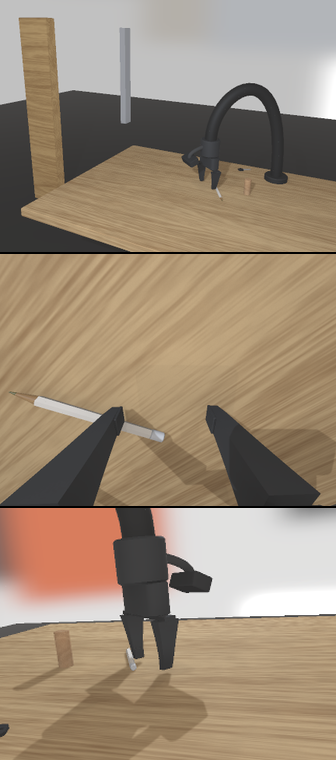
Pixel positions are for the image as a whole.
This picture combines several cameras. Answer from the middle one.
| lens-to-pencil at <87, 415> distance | 4.7in |
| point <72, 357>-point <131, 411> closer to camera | point <72, 357> |
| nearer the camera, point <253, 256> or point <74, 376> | point <253, 256> |
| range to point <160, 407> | 5.0in |
